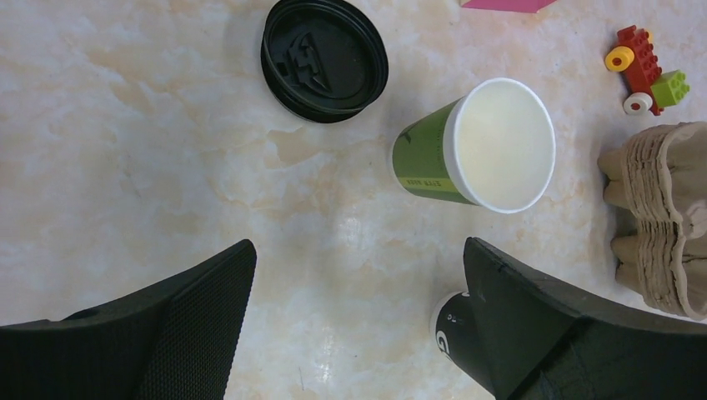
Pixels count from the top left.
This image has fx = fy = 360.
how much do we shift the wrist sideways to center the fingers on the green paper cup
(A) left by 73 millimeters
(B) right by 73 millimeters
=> B
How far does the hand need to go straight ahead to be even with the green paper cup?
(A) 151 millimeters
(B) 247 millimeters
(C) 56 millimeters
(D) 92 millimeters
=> D
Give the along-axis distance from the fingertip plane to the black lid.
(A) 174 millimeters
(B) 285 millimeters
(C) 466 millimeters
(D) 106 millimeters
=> A
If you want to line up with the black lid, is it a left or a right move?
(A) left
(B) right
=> A
